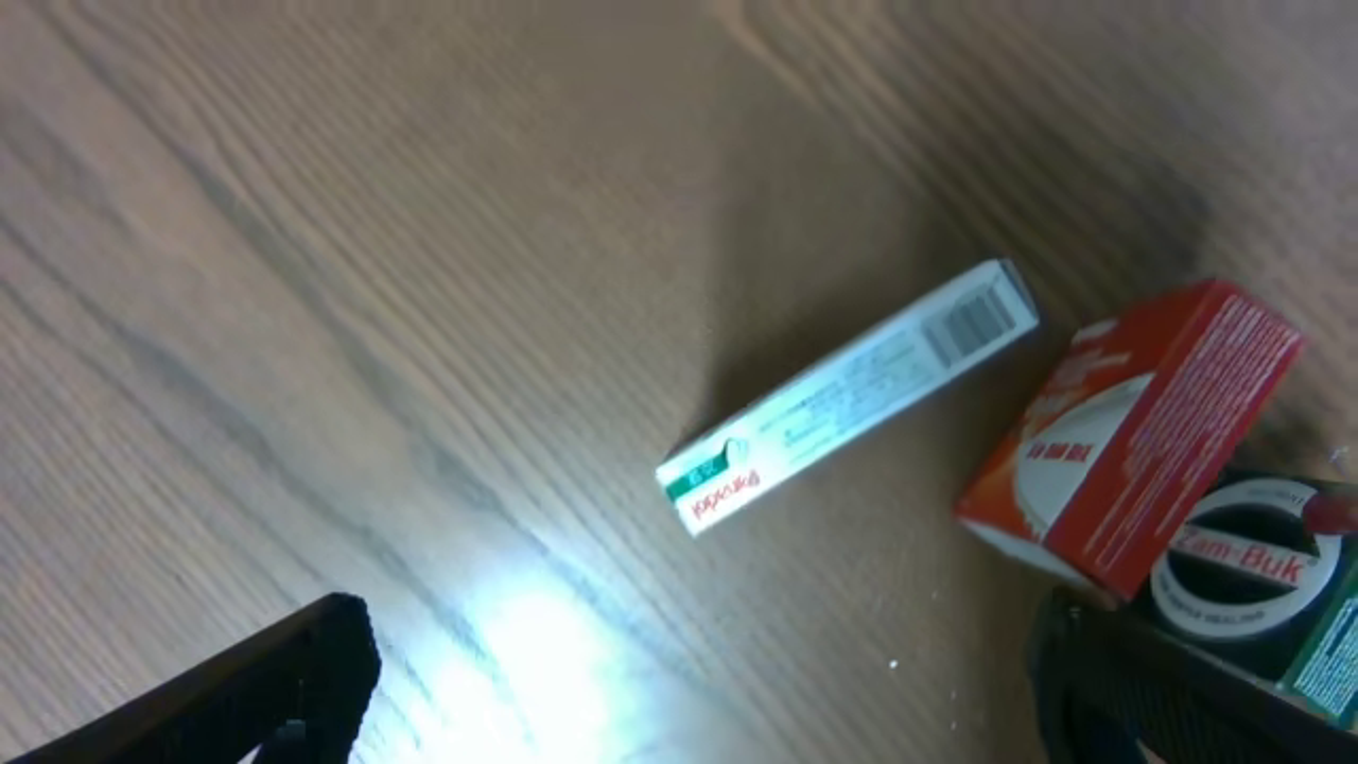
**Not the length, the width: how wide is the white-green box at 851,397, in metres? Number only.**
0.024

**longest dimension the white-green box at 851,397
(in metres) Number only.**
0.122

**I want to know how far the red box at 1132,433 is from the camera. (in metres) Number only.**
0.178

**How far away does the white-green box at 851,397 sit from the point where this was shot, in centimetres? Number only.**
20.2

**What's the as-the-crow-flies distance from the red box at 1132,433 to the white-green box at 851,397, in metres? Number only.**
0.072

